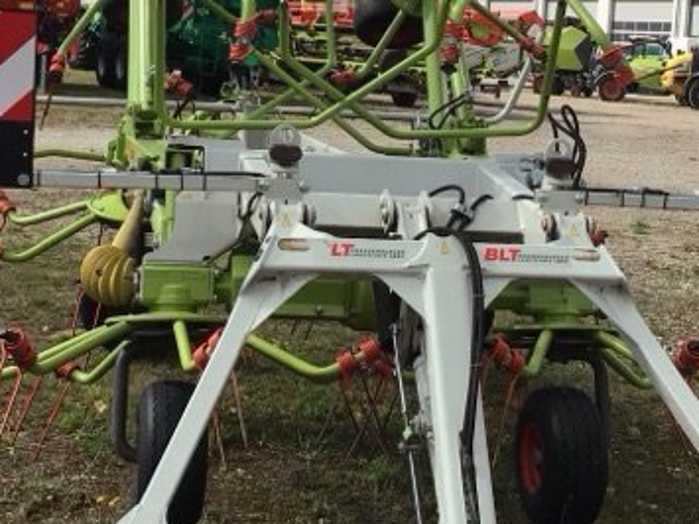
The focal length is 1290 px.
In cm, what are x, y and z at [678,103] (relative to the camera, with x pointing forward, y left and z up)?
(2882, -746, 359)

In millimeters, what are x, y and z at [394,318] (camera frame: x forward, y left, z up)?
(3825, -134, -163)

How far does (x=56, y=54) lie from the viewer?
187 inches

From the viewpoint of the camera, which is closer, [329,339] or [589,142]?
[329,339]

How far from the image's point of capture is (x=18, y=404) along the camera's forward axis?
16.8ft

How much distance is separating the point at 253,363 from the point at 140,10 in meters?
1.67

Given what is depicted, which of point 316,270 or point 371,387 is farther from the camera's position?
point 371,387

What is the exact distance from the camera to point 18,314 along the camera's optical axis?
659 centimetres

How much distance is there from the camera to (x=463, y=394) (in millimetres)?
2760

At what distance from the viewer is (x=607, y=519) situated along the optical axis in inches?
165

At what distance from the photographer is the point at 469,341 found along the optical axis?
2.83 meters

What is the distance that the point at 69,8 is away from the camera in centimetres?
420

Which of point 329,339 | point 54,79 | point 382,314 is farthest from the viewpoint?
point 329,339

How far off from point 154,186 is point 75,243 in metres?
5.70

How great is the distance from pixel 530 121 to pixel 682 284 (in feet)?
11.8

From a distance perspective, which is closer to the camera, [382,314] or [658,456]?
[382,314]

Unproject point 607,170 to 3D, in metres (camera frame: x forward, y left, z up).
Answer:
(13.73, -2.77, 0.98)

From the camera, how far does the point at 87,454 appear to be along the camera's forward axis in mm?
4603

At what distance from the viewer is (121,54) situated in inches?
728

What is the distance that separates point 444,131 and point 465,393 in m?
1.88

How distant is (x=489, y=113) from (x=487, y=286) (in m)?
3.06

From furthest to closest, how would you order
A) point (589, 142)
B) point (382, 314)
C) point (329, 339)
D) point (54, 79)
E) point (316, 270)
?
point (589, 142)
point (329, 339)
point (54, 79)
point (382, 314)
point (316, 270)

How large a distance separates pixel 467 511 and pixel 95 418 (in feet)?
8.68
